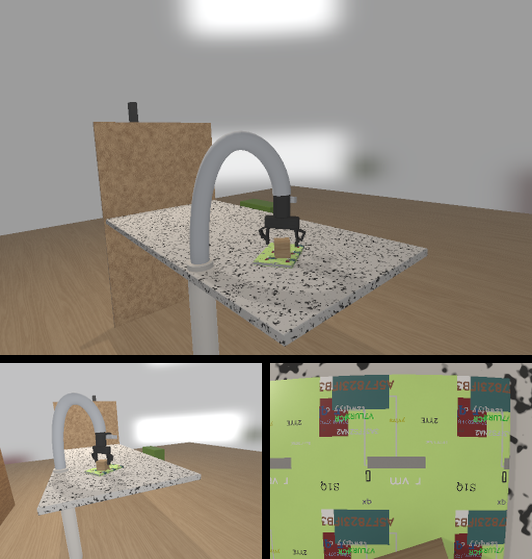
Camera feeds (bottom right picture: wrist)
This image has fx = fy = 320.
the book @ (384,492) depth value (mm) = 172
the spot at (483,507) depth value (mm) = 171
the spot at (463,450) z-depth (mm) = 169
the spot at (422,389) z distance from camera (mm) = 168
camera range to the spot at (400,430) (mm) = 170
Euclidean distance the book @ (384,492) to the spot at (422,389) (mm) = 58
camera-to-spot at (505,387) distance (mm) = 167
